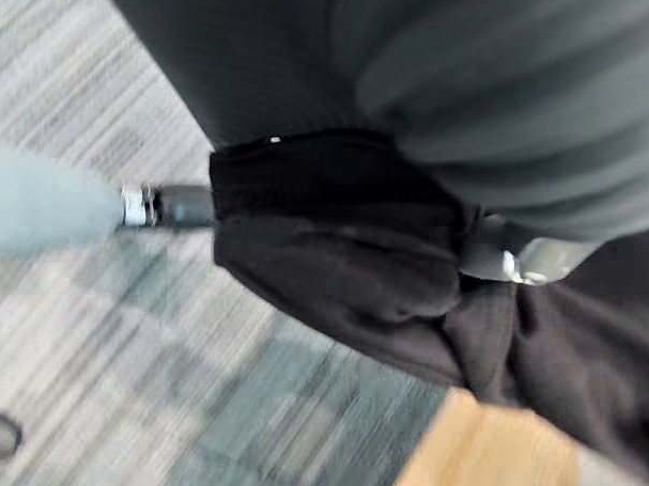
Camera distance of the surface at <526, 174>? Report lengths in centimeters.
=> I'd say 5.9 centimeters.
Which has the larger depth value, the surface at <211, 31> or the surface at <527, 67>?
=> The surface at <211, 31> is more distant.
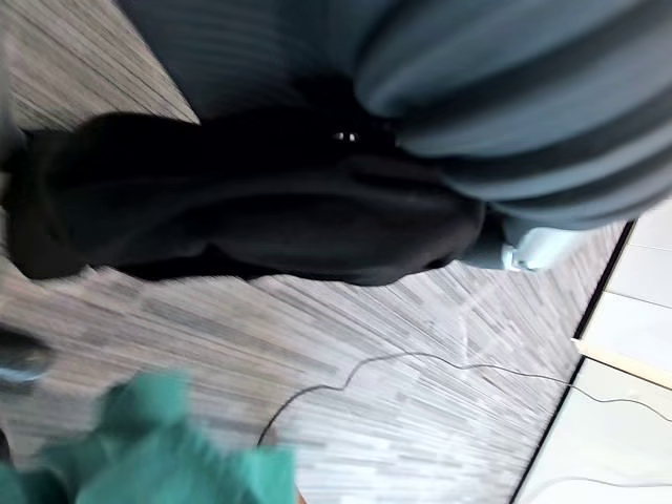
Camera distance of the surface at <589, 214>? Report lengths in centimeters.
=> I'd say 7.0 centimeters.
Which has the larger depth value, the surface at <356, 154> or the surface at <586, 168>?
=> The surface at <356, 154> is more distant.
